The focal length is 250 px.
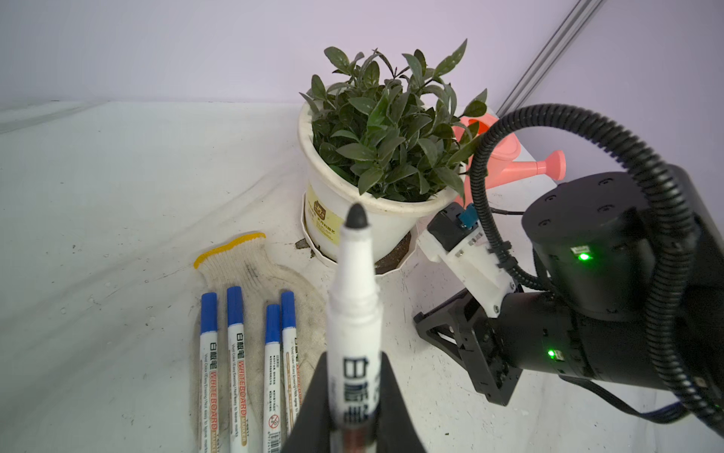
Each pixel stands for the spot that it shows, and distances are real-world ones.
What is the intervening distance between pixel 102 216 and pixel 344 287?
0.350 metres

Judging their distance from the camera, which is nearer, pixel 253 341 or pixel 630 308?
pixel 630 308

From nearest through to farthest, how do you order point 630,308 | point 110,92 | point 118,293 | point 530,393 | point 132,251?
point 630,308, point 118,293, point 132,251, point 530,393, point 110,92

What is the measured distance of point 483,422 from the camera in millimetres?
269

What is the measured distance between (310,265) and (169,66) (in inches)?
12.82

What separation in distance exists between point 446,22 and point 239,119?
1.289 feet

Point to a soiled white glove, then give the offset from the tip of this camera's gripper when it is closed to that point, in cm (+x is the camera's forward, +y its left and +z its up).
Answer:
[251, 262], offset (18.7, 11.4, 1.0)

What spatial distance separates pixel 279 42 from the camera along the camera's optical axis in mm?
380

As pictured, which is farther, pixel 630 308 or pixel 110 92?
pixel 110 92

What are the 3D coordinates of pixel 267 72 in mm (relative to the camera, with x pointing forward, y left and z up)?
(407, 139, 225)

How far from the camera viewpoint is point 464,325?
7.84 inches

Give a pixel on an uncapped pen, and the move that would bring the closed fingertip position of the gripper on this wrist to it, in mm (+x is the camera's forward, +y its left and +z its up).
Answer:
(355, 298), offset (-39, -1, 36)

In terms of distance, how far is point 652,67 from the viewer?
457 millimetres

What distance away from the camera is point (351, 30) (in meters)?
0.404

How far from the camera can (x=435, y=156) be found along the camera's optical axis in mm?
182

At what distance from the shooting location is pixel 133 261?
26.0 centimetres

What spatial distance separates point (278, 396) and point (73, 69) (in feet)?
1.446

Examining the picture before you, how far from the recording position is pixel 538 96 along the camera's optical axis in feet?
2.048

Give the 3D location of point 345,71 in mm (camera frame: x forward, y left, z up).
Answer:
(193, 7, 108)
